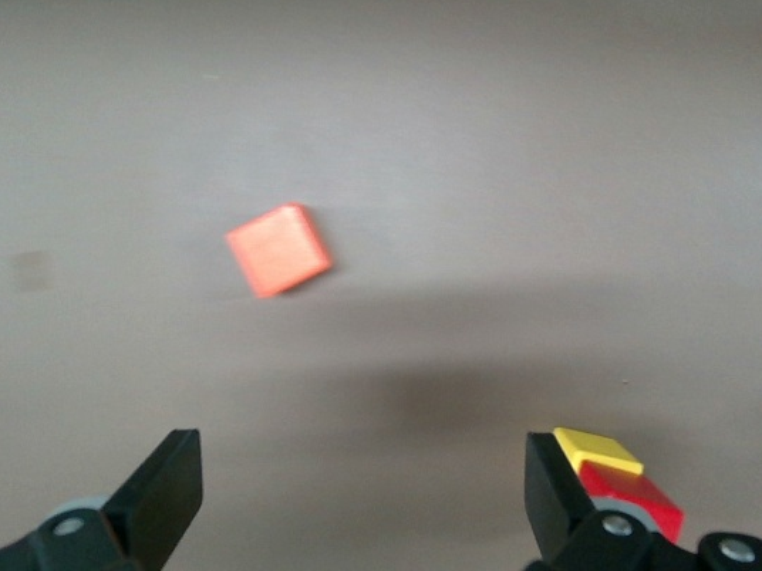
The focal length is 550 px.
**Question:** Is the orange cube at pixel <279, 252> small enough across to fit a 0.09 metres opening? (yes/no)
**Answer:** yes

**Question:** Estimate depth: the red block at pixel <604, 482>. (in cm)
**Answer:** ~35.5 centimetres

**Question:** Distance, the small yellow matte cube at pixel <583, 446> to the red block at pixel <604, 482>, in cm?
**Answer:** ~4.2 centimetres

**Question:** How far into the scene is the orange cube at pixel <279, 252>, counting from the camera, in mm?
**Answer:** ~366 millimetres

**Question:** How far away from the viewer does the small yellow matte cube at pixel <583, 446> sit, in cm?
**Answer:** ~39.6 centimetres

